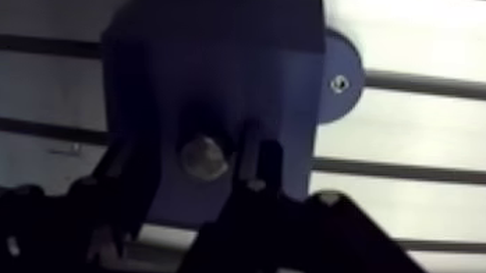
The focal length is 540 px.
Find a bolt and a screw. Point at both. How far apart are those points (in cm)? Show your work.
Bolt: at (204, 160), depth: about 17.6 cm
Screw: at (340, 84), depth: about 23.8 cm
Gap across the image: about 5.7 cm
Depth gap = 23.8 - 17.6 = 6.2 cm
Total distance = sqrt(gap across the image^2 + depth gap^2) = sqrt(5.7^2 + 6.2^2) = 8.4 cm
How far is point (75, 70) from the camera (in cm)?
25.0
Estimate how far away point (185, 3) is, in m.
0.203
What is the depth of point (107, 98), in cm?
17.6
